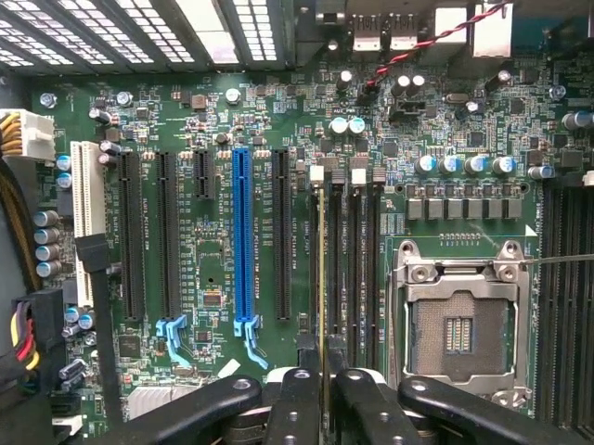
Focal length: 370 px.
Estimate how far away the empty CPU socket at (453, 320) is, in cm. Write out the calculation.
Physical size ≈ 7.4 cm
Edges: (393, 320), (528, 321)
Apparent size = √((528 − 393)² + (321 − 320)²) = 135 px
Distance from the camera = focal length × physical size ÷ apparent size = 370 × 7.4 ÷ 135 = 20.3 cm
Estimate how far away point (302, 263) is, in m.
0.199
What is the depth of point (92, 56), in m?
0.173
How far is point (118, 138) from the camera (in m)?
0.195
